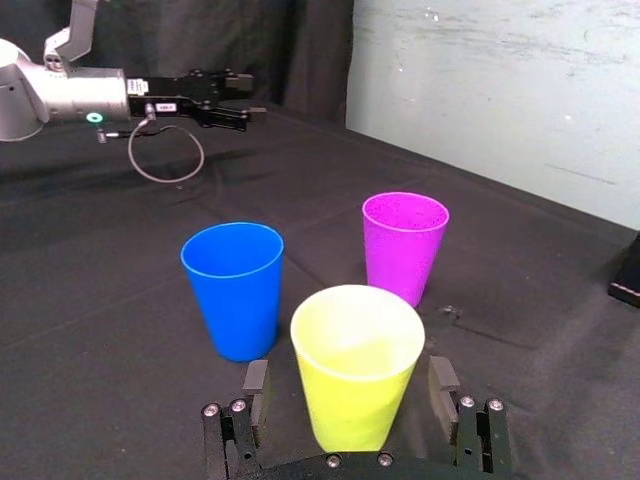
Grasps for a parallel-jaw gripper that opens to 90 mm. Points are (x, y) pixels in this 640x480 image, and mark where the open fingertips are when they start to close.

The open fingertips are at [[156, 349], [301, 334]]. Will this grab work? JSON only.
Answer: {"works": false, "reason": "misses"}

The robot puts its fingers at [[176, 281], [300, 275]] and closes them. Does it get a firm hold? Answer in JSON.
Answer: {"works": true}

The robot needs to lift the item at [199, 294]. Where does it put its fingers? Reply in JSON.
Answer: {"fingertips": [[171, 294], [300, 275]]}

